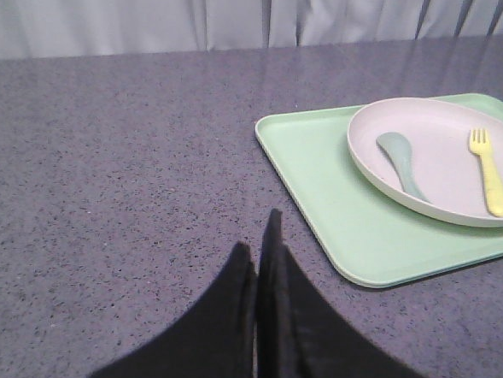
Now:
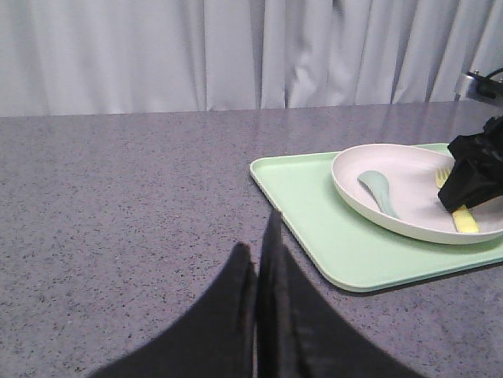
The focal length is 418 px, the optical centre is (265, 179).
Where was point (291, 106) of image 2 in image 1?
[303, 44]
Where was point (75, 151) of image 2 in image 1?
[60, 105]
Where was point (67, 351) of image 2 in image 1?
[49, 363]
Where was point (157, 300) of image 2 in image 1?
[150, 297]
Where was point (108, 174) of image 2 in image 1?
[96, 135]
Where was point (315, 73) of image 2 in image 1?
[331, 5]
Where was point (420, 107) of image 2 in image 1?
[448, 43]
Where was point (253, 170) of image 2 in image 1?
[258, 131]
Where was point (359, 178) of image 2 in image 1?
[378, 142]
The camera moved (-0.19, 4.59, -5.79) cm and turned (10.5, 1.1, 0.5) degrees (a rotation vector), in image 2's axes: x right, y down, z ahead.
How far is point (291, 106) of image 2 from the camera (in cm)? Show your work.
Match in image 1: (303, 44)
Lens distortion: small
Corrected for the turn = (303, 44) rotated by (-10.5, -1.1, -0.5) degrees = (293, 125)
Parallax in y = 125 - 106 = 19 px
Pixels from centre = 125 - 179 = -54 px
Depth = (focal length * move down - pixels from centre * move ahead) / parallax = (418 * 4.59 - (-54) * (-5.79)) / 19 = (1918.62 - 312.66) / 19 = 1605.96 / 19 = 84.5 cm
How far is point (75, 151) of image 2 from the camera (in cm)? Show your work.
Match in image 1: (60, 105)
Lens distortion: small
Corrected for the turn = (60, 105) rotated by (-10.5, -1.1, -0.5) degrees = (53, 184)
Parallax in y = 184 - 151 = 33 px
Pixels from centre = 184 - 179 = 5 px
Depth = (focal length * move down - pixels from centre * move ahead) / parallax = (418 * 4.59 - 5 * (-5.79)) / 33 = (1918.62 - (-28.95)) / 33 = 1947.57 / 33 = 59.0 cm
